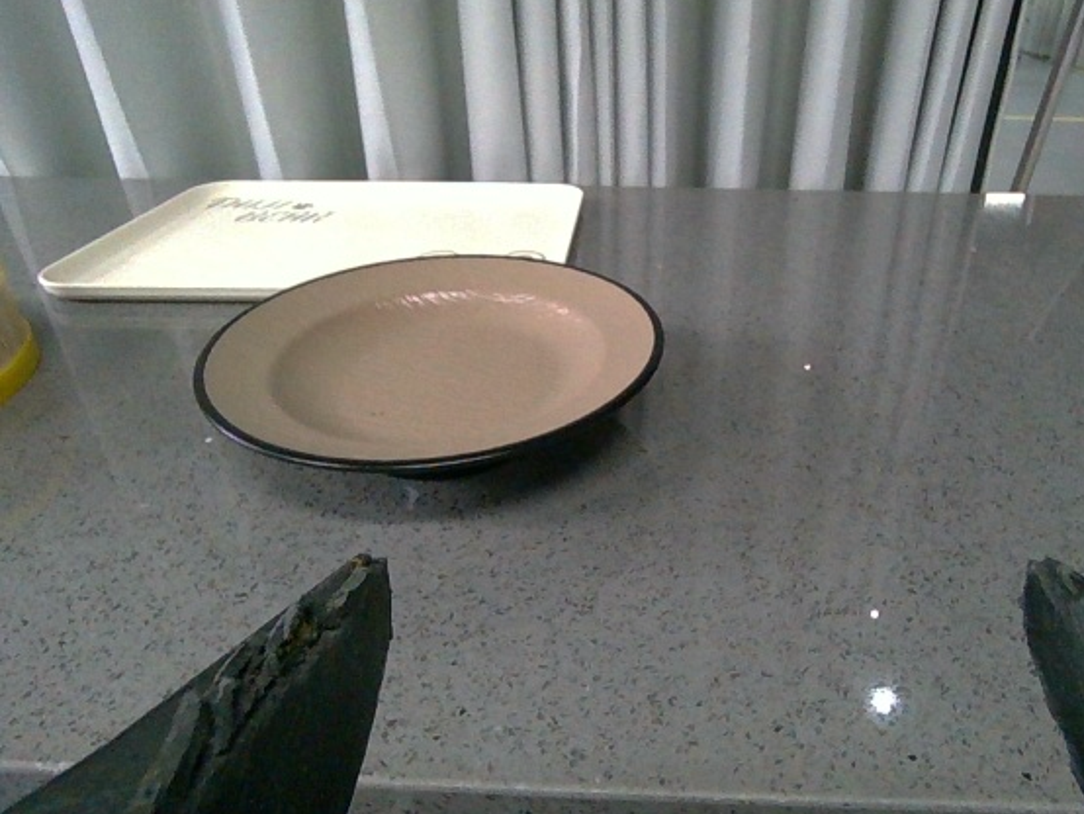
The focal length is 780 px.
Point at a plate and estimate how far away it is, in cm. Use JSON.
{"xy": [419, 366], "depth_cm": 42.0}
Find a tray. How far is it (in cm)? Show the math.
Position in the image: (231, 239)
Edge pixels: (94, 241), (570, 241)
Span in pixels = 570 - 94 = 476 px
True span ≈ 37.8 cm
Depth = focal length * true span / span in pixels = 780 * 37.8 / 476 = 61.9 cm
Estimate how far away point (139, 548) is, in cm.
32.3
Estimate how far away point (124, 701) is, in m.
0.26
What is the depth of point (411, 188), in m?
0.77
